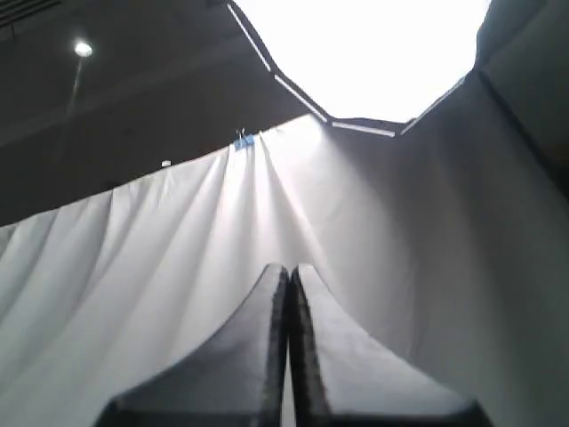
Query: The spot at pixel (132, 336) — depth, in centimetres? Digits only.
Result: 59.9
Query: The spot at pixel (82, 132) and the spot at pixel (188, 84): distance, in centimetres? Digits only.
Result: 53.9
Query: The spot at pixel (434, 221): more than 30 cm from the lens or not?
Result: Yes
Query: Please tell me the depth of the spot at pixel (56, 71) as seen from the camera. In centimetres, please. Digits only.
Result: 226.9
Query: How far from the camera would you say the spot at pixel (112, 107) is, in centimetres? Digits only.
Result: 209.9
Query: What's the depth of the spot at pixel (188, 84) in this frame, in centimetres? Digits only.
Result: 207.9
